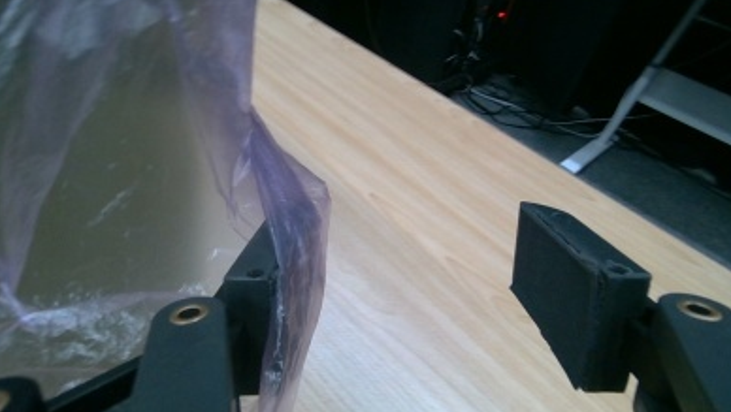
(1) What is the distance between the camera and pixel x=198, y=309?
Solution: Around 6.6 cm.
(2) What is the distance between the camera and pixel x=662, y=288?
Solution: Around 29.0 cm.
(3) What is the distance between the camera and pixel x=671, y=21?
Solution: Around 141.2 cm.
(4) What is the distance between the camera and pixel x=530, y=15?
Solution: Around 171.7 cm.
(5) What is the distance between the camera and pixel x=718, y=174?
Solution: Around 166.9 cm.
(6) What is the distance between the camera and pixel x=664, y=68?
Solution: Around 149.4 cm.
